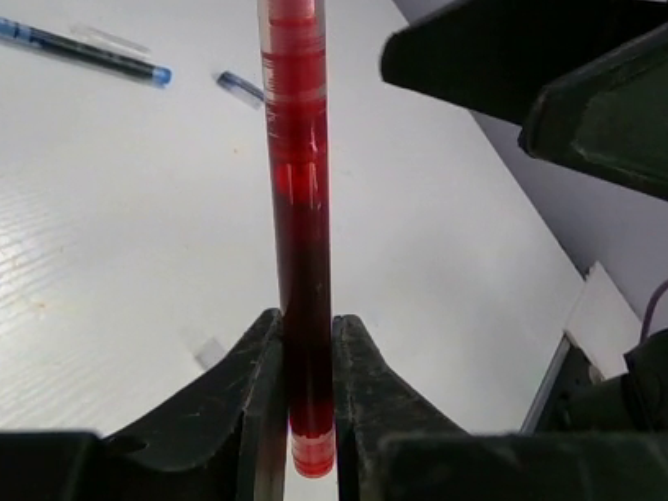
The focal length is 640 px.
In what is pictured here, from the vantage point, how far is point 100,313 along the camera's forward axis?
298 mm

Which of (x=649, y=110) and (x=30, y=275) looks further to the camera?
(x=30, y=275)

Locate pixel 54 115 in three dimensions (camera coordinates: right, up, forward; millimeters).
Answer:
(-145, 70, 332)

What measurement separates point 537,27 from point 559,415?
0.406 metres

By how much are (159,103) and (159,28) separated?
67 millimetres

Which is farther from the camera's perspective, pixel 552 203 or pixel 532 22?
pixel 552 203

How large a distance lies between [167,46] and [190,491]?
40.7 cm

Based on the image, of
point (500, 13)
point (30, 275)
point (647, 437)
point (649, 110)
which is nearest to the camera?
point (647, 437)

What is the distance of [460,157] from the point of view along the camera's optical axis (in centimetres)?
65.3

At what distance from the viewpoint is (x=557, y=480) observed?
3.2 centimetres

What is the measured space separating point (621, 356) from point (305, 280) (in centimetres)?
66.1

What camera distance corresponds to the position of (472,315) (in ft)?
1.724

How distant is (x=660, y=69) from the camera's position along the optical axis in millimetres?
124

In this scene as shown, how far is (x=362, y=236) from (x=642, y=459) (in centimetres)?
43.8

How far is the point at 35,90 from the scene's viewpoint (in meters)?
0.330

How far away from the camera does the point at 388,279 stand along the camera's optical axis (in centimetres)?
47.0

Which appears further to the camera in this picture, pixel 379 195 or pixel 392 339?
pixel 379 195

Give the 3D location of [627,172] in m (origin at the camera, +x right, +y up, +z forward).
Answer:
(0.060, 0.016, 0.130)

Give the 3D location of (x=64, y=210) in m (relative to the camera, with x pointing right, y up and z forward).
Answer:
(-0.130, 0.019, 0.310)

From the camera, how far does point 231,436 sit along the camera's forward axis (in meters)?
0.078

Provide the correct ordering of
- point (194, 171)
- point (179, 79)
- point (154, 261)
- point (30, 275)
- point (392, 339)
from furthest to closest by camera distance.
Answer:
point (392, 339), point (179, 79), point (194, 171), point (154, 261), point (30, 275)

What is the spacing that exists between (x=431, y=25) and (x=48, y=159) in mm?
215

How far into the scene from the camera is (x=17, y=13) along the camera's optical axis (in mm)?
346
